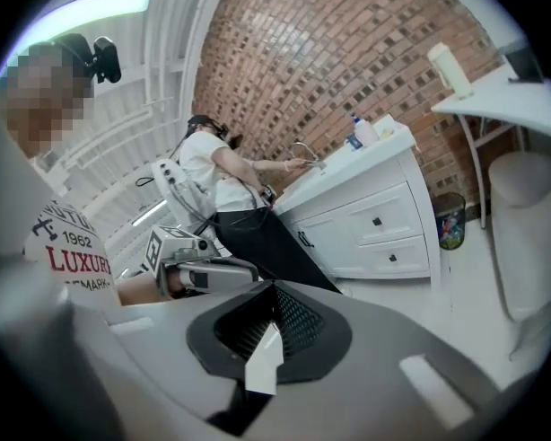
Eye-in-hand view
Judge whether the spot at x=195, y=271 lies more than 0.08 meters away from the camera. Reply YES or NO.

YES

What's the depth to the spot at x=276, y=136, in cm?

About 108.8 centimeters

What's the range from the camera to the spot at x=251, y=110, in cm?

About 104.3 centimeters

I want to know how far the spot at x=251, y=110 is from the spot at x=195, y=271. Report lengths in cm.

About 140.8 centimeters

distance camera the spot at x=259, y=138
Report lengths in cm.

About 120.3 centimeters

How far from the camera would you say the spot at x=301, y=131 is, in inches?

About 37.1 inches

